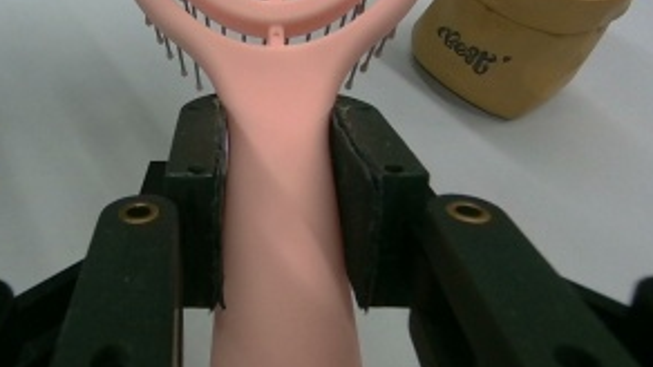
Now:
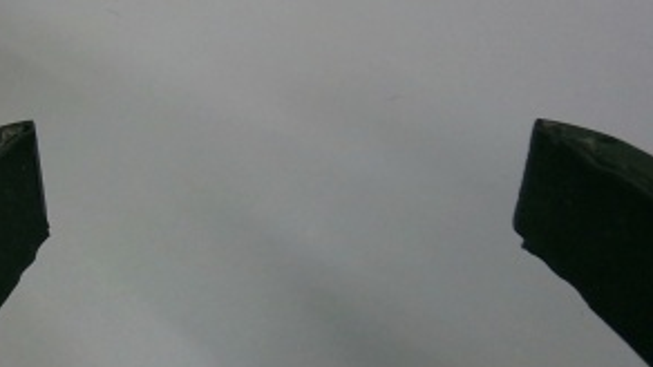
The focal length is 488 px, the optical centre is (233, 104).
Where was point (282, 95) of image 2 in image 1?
out of view
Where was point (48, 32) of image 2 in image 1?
hidden
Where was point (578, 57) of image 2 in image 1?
out of view
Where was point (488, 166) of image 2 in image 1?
out of view
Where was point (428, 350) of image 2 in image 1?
out of view
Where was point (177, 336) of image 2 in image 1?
out of view
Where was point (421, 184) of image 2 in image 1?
out of view
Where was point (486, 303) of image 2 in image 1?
out of view
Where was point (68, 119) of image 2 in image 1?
out of view
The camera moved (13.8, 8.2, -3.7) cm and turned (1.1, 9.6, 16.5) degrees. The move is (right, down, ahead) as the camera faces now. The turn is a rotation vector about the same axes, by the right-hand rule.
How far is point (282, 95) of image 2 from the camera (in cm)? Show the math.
Match in image 1: out of view, so can't triangulate
Depth by eye ≈ 21.2 cm
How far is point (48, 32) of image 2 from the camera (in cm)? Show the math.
Match in image 1: hidden, so can't triangulate
Depth by eye ≈ 25.7 cm
